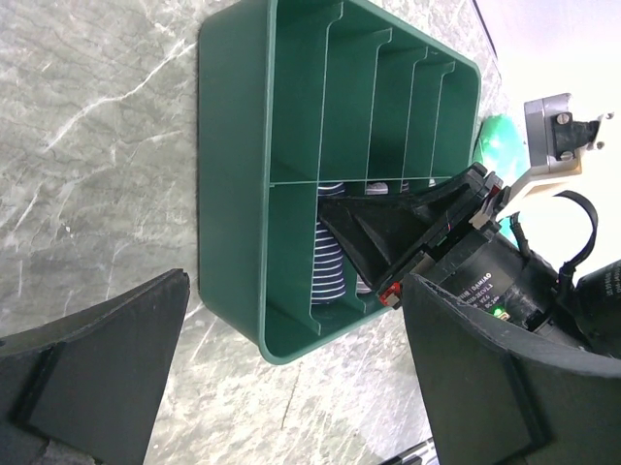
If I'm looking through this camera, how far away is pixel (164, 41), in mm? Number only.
236
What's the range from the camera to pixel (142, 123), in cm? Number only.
23.5
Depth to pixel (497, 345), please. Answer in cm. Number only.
7.9
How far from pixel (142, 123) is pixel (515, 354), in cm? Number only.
23.6
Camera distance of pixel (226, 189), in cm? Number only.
24.0
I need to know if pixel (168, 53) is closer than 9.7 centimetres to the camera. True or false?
False.
